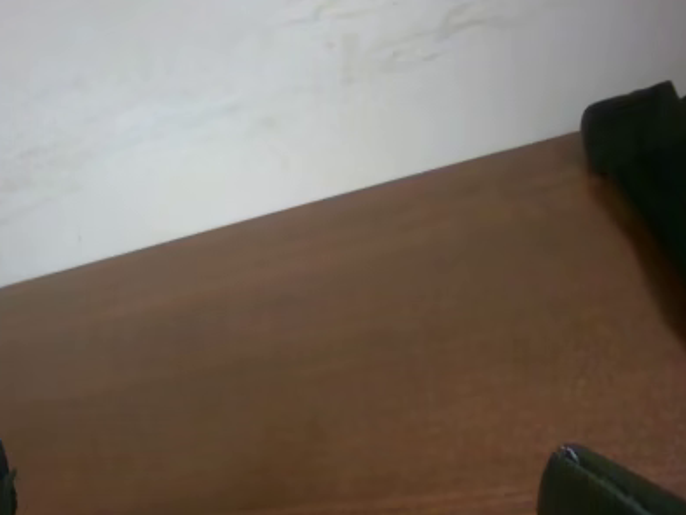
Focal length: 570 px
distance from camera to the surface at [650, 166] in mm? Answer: Roughly 455 mm from the viewpoint.
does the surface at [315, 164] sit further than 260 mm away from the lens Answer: Yes.
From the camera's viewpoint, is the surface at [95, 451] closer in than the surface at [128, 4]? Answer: Yes.
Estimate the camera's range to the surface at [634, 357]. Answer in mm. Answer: It's 329 mm away.
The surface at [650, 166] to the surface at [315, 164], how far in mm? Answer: I'd say 307 mm.
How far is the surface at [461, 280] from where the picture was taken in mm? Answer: About 431 mm.
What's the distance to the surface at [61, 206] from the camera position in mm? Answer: Maybe 627 mm.
